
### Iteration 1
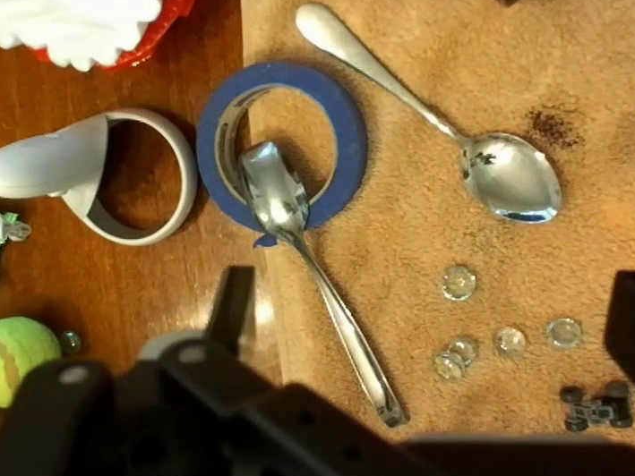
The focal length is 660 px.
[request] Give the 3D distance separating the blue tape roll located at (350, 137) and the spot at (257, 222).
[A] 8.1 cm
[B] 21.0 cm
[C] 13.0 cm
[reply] A
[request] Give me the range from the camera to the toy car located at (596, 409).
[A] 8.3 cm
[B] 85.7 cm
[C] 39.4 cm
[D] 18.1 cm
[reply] C
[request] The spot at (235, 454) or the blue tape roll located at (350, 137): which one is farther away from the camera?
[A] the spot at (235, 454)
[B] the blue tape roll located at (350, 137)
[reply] B

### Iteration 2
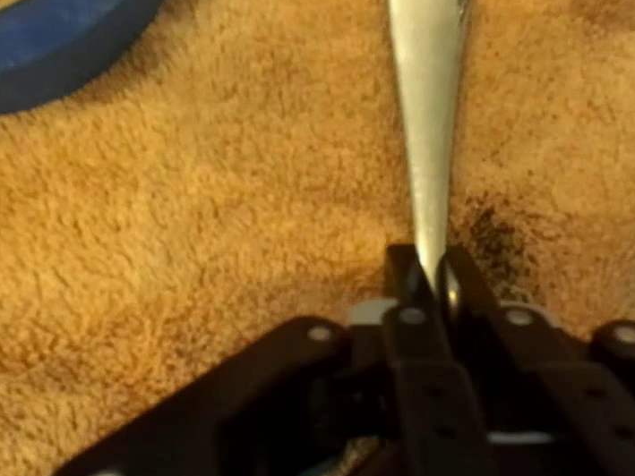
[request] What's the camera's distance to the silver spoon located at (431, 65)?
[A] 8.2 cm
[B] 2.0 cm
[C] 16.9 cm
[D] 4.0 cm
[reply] C
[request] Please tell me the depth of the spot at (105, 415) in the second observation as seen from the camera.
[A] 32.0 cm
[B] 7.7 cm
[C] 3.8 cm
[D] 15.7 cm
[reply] D

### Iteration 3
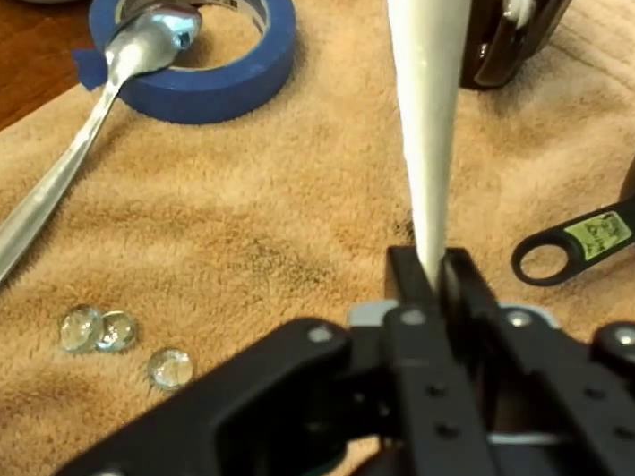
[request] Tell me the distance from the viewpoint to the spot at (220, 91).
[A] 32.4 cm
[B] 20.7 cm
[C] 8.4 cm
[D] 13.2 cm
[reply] A
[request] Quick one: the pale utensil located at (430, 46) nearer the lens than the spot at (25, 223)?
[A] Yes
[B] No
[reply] A
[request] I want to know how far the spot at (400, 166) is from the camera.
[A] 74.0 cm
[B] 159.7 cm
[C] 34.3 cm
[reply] C
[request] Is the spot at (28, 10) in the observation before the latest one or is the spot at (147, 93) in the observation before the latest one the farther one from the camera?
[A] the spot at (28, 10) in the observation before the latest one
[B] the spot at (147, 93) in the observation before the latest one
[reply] B
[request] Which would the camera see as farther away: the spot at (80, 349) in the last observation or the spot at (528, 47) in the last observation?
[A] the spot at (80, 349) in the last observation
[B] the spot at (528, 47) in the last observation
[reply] B
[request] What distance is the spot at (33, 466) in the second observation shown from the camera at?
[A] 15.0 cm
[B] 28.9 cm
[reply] A
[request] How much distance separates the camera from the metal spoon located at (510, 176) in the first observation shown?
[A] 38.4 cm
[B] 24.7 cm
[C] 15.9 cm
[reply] A
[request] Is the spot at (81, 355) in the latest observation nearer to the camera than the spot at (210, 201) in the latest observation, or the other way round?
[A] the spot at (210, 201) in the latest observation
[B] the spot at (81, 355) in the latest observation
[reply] B
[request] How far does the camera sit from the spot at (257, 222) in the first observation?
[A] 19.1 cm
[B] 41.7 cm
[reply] B
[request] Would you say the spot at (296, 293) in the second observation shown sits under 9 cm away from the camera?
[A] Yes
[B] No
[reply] B
